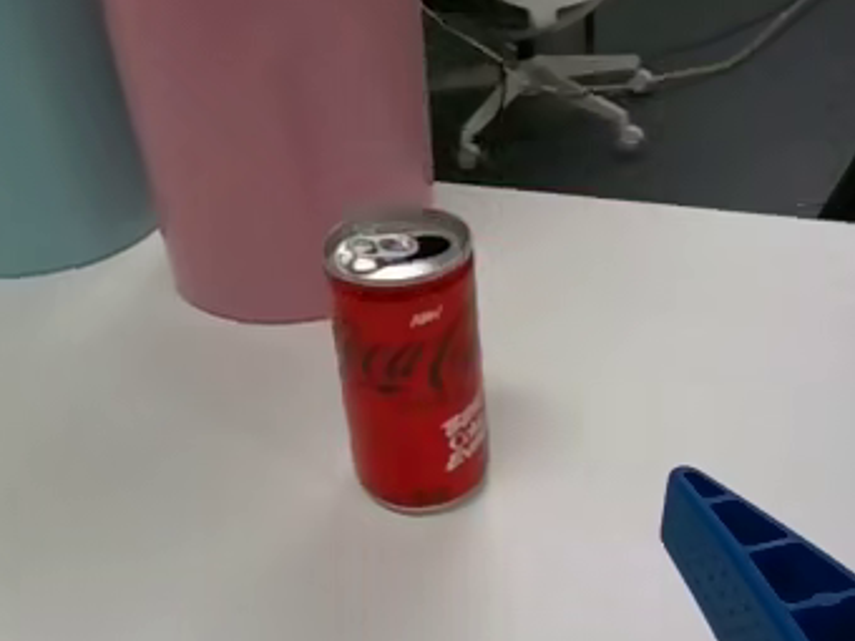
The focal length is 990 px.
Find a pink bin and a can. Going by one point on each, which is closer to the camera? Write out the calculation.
Pink bin: at (257, 56), depth ≈ 42.7 cm
Can: at (406, 358), depth ≈ 33.2 cm
Comparison: 33.2 < 42.7
Answer: can
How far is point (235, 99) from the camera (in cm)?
43.7
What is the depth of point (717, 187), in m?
2.30
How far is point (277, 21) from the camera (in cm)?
42.0
